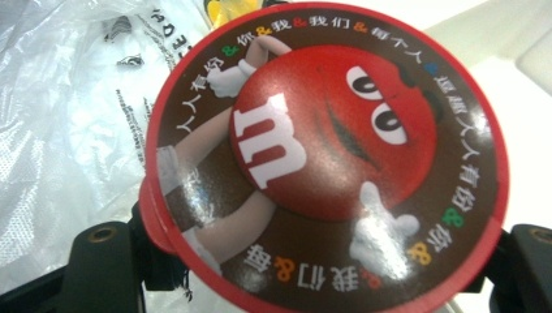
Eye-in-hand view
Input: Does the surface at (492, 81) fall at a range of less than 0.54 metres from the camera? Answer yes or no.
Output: yes
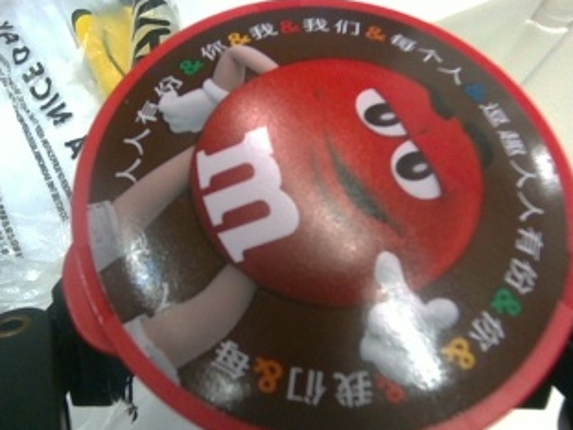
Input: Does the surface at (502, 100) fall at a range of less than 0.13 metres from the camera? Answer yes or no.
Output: yes
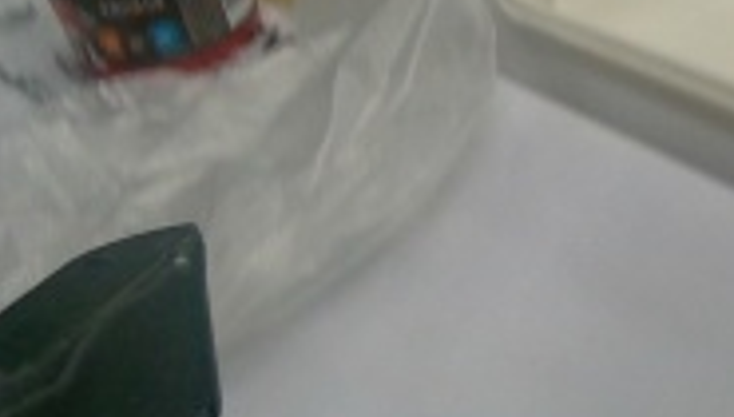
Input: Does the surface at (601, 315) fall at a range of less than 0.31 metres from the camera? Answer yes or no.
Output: yes
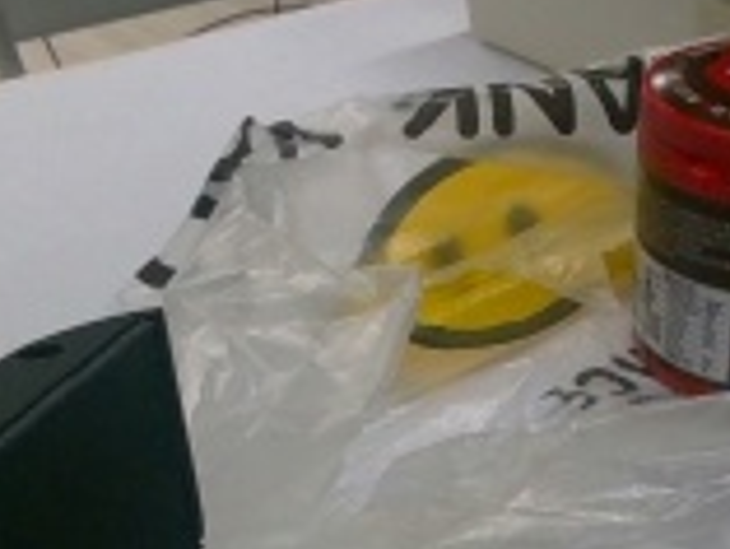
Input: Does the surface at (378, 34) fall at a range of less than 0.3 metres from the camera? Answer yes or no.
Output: no
